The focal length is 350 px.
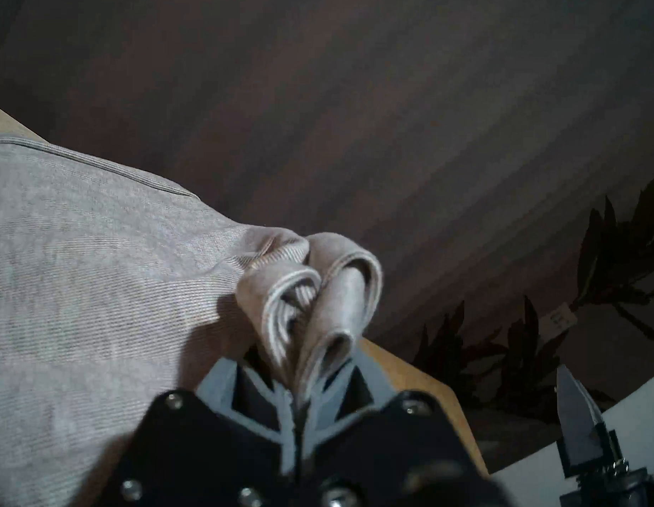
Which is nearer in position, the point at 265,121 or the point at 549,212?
the point at 265,121

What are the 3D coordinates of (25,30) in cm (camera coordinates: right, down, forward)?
(-65.1, -48.2, 56.5)

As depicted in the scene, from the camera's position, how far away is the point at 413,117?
2.809 feet

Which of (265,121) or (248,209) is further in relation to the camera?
(248,209)

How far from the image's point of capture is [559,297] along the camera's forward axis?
3.694 ft

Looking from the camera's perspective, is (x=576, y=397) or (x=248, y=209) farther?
(x=248, y=209)

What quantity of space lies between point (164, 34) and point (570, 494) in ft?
3.11

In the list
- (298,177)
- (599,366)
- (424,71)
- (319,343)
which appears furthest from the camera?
(599,366)

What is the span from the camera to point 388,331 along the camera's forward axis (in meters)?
1.39

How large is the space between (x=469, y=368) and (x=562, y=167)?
0.74 m

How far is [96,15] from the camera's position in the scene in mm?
593

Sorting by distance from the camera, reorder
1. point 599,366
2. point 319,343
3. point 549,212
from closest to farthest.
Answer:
point 319,343 < point 599,366 < point 549,212

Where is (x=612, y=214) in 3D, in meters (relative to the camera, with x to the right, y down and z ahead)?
(1.014, -0.129, 1.127)

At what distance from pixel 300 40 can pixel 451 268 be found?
88.1 centimetres

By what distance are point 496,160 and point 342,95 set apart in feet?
1.64

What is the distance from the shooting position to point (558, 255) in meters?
1.29

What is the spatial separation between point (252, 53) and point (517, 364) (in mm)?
1198

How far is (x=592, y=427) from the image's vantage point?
0.23 m

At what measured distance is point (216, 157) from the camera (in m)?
0.85

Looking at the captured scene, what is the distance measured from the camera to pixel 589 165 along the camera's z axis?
3.433ft

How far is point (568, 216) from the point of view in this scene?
116.9 centimetres

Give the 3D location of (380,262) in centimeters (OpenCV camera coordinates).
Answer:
(17.8, 3.0, 115.0)

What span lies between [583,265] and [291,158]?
0.98 m
